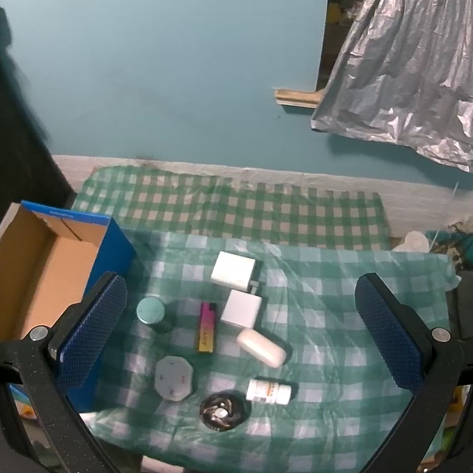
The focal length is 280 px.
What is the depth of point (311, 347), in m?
0.356
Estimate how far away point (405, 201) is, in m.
0.953
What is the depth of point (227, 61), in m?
0.647
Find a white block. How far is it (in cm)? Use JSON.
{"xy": [241, 309], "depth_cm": 37.3}
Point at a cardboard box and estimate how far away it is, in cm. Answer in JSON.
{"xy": [45, 254], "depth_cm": 44.9}
